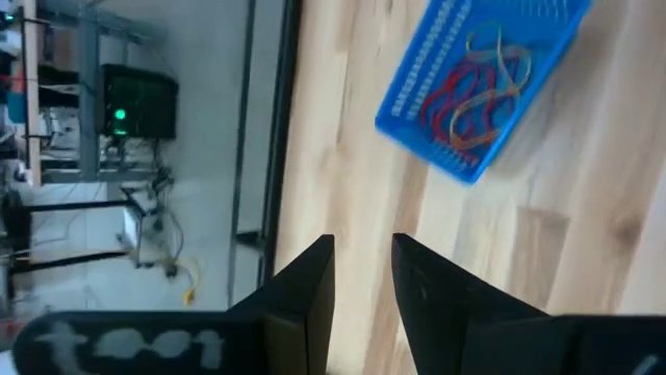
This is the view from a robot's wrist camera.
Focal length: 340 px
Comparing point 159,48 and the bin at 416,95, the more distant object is point 159,48.
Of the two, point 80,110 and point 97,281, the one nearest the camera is point 80,110.
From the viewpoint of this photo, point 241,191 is 6.9 ft away.
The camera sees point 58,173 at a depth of 7.9 ft.
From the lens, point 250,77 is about 6.4 ft away.
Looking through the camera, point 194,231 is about 8.4 ft away.
